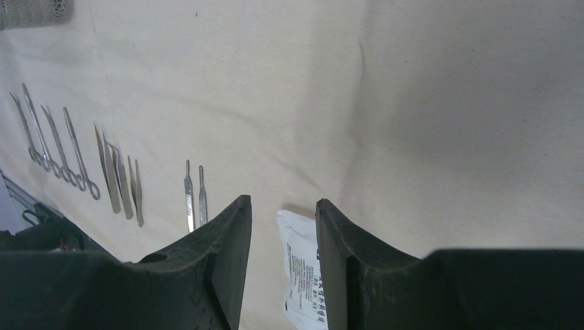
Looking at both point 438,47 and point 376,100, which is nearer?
point 438,47

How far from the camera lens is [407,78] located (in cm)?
15.8

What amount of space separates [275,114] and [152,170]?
0.193 metres

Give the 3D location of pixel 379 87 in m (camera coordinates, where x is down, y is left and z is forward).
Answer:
(-0.046, -0.051, 0.167)

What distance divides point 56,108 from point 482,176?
0.526m

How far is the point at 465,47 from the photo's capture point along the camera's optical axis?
139mm

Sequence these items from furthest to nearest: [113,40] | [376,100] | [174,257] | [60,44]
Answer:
[60,44] → [113,40] → [376,100] → [174,257]

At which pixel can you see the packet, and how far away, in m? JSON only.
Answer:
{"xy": [302, 274], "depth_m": 0.241}

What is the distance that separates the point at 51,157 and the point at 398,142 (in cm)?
57.8

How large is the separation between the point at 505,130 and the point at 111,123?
0.380 metres

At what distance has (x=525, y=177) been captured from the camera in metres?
0.143

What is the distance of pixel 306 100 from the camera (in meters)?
0.196

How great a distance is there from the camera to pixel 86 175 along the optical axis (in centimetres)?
44.8

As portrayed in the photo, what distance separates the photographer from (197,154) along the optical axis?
0.916 feet

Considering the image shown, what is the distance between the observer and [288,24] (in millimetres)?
185

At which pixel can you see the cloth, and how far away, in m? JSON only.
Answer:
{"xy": [282, 203], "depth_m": 0.239}

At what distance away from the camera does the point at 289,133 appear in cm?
21.2

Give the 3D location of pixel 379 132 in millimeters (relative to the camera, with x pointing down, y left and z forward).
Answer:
(-21, -54, 176)

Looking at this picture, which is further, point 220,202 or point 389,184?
point 220,202
